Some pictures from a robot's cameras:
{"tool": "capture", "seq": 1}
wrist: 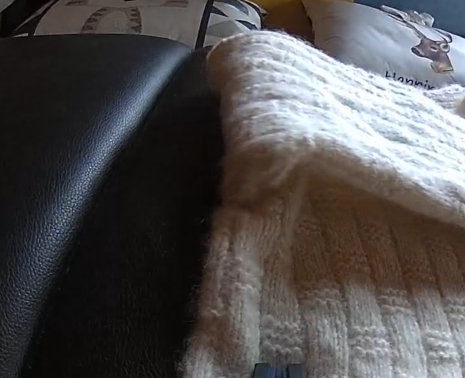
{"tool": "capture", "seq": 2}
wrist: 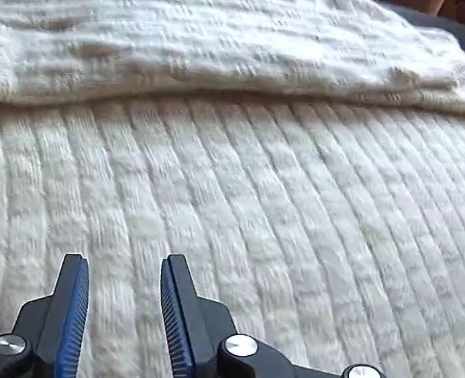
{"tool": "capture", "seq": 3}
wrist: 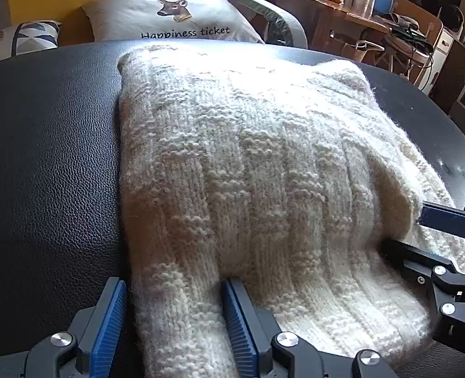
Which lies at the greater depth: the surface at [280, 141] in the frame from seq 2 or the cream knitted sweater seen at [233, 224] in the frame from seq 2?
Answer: The surface at [280, 141] in the frame from seq 2 is the more distant one.
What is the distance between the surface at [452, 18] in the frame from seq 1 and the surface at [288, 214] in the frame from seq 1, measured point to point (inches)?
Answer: approx 40.1 inches
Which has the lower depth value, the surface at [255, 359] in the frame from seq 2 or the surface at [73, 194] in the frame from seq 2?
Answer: The nearer one is the surface at [255, 359] in the frame from seq 2.
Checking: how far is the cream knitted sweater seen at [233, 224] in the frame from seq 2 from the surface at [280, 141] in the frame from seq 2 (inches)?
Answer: Straight line: 2.7 inches.
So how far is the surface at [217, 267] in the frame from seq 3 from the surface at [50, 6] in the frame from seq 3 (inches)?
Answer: That's roughly 41.3 inches.
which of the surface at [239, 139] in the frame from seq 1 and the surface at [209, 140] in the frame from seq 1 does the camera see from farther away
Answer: The surface at [209, 140] in the frame from seq 1 is further away.
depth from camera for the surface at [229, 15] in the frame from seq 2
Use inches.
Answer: Maybe 11.1 inches.
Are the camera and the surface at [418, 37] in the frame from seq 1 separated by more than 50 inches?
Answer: No.
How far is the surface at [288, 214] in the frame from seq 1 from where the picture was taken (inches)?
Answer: The camera is 6.3 inches from the surface at [288, 214] in the frame from seq 1.
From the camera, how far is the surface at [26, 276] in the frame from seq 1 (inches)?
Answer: Maybe 5.9 inches.
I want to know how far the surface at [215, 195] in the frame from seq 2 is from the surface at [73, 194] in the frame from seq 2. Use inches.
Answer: roughly 2.5 inches
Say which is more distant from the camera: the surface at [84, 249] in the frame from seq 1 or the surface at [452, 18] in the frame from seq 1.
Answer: That's the surface at [452, 18] in the frame from seq 1.
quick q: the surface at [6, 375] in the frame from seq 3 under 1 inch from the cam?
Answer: No.
